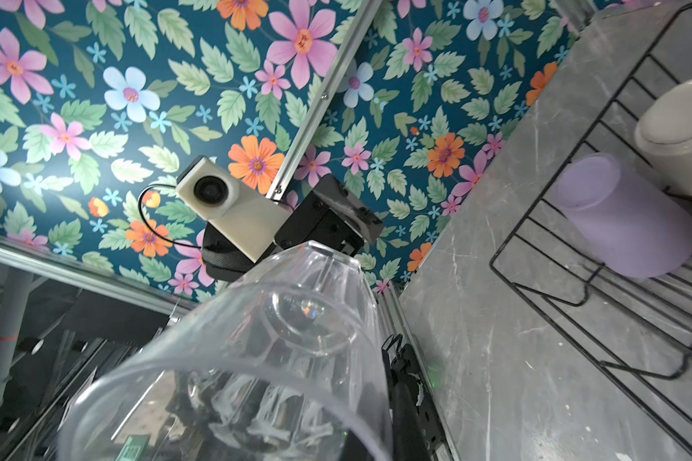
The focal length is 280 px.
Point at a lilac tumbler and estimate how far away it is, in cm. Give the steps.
Position in the image: (638, 228)
Opposite edges: (565, 169), (679, 266)
Span in the image = √((679 - 565)² + (266 - 169)²) = 150 px
Real span ≈ 15.5 cm
Depth = focal length × real span / span in the image = 280 × 15.5 / 150 = 28.9 cm
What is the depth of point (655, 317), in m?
0.302
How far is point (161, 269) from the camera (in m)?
0.684
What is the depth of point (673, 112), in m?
0.270
